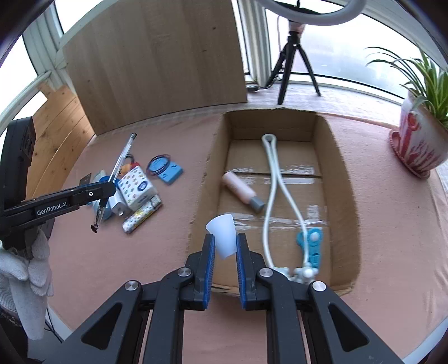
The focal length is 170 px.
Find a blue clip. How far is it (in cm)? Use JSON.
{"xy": [315, 245], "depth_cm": 16.2}
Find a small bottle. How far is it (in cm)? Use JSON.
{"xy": [231, 180], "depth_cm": 23.6}
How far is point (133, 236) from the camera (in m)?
0.245
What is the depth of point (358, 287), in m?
0.145
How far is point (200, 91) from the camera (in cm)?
37.2
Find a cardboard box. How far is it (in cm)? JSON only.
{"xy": [315, 173], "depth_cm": 23.7}
